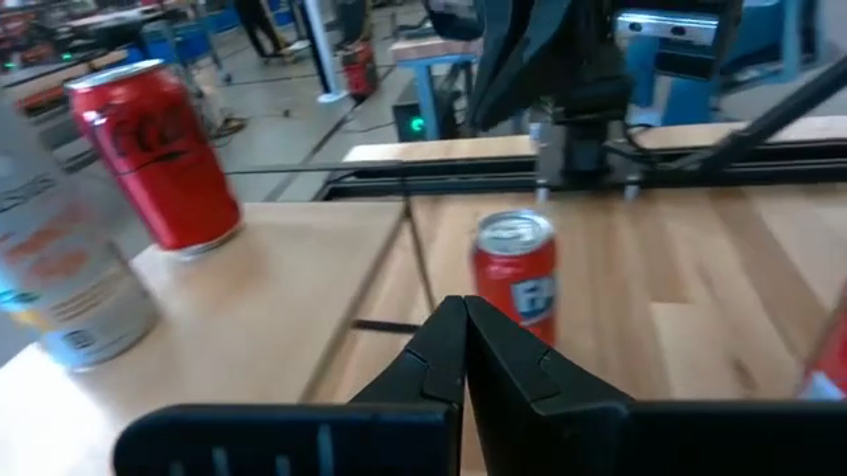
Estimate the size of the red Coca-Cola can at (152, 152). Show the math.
True size ≈ 12.6 cm
Edge pixels: (115, 68), (197, 253)
Apparent size = √((197 − 115)² + (253 − 68)²) = 202 px
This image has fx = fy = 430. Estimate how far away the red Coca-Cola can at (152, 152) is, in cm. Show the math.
Distance = focal length × true size / apparent size = 430 × 12.6 / 202 = 26.8 cm
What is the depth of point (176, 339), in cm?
24.2
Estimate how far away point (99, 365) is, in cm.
23.5
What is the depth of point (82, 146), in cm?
329.0
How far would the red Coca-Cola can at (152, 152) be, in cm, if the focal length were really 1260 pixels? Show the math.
Distance = focal length × true size / apparent size = 1260 × 12.6 / 202 = 78.6 cm
